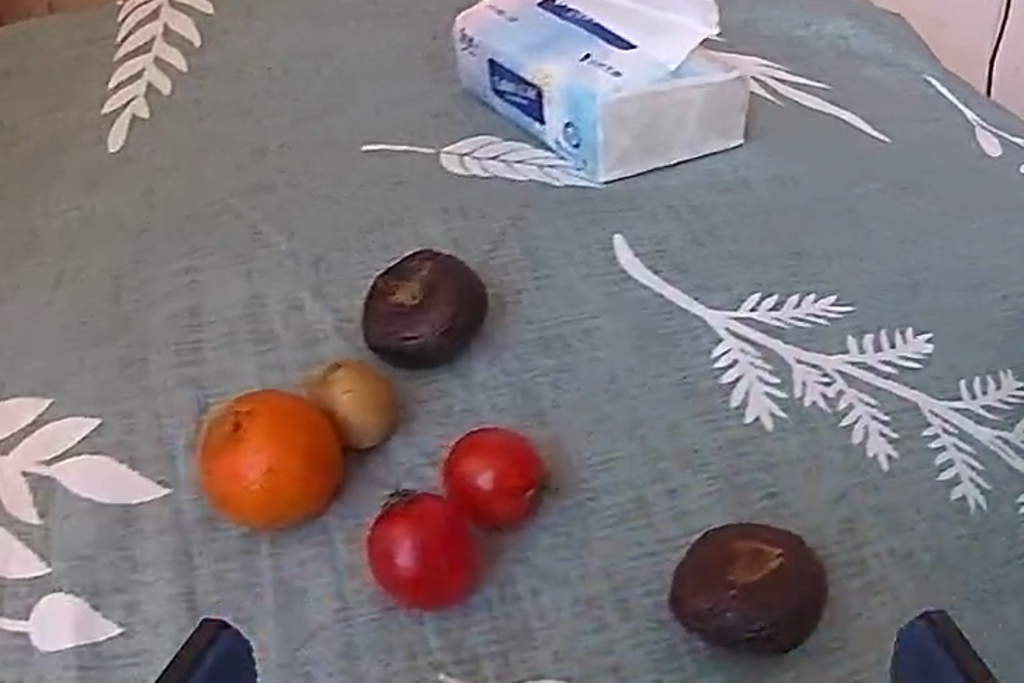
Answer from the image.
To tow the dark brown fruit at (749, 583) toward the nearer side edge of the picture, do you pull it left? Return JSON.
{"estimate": "no"}
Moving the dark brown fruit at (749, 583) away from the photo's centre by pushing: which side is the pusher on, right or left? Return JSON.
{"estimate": "left"}
